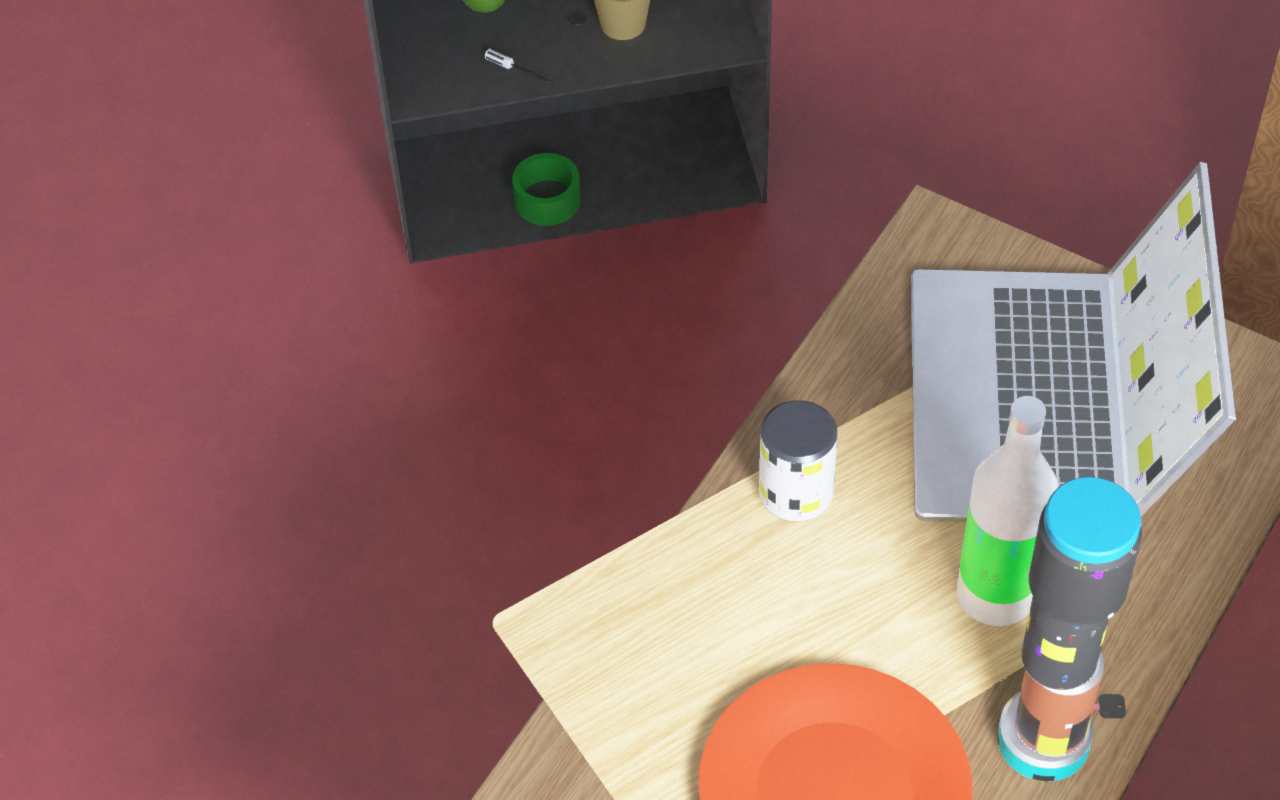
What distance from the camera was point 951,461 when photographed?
8.024ft

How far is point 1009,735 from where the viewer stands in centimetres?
224.0

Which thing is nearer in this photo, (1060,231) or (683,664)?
(683,664)

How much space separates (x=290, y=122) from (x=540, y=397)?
640 mm

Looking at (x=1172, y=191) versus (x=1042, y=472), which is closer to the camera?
(x=1042, y=472)

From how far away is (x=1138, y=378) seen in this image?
2.451m

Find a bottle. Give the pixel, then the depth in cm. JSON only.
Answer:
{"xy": [1005, 521], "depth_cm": 220.3}

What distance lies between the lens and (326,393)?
334.4cm

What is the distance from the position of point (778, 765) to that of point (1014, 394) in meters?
0.485

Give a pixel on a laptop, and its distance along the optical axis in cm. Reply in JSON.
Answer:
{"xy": [1082, 357], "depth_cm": 251.7}

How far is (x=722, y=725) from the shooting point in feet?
7.438

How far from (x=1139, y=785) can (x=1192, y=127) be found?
1.087 metres

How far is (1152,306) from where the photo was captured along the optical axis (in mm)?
2459

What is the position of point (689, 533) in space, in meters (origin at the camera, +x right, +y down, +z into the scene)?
(0.049, 0.132, 2.417)

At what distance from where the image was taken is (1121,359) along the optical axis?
249.9 centimetres

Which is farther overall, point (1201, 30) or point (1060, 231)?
point (1201, 30)

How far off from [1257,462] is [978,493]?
1.302 ft

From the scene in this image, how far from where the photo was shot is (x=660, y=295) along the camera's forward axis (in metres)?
3.430

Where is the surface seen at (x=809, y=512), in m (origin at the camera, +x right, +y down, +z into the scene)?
(0.166, 0.111, 2.407)
